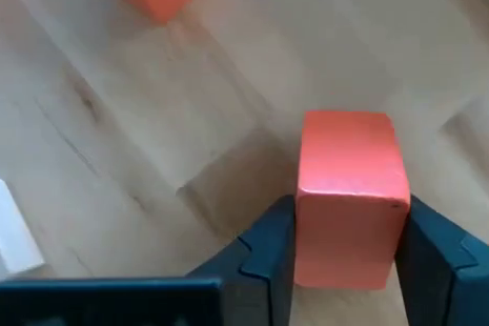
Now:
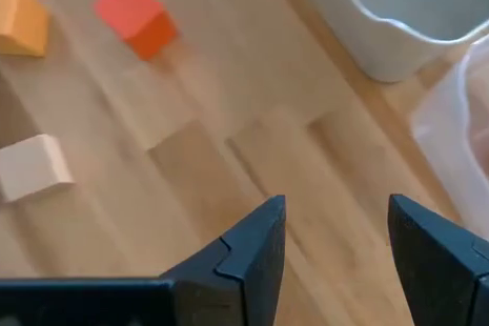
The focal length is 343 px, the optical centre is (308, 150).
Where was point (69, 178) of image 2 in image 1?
[37, 257]
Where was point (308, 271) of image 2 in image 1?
out of view
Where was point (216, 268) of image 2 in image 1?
on the gripper
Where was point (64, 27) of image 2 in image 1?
out of view
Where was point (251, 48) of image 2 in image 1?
out of view
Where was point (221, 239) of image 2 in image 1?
on the gripper
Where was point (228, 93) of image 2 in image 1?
[311, 76]
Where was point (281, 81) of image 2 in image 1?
[394, 52]
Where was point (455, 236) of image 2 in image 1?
on the gripper
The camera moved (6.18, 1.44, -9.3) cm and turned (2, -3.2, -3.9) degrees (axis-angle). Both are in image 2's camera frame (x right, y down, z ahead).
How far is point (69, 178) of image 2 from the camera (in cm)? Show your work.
Same point in image 1: (37, 257)
Lens distortion: small
With the camera's turn undone = (37, 257) rotated by (-2, 3.2, 3.9) degrees = (58, 248)
Disparity in y = 248 - 178 = 70 px
Pixels from centre = 248 - 150 = 98 px
Depth = (focal length * move down - pixels from centre * move ahead) / disparity = (343 * 1.44 - 98 * (-9.3)) / 70 = (493.92 - (-911.4)) / 70 = 1405.32 / 70 = 20.1 cm
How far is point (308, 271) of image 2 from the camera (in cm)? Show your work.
Same point in image 1: out of view, so can't triangulate
Estimated depth ≈ 20.9 cm
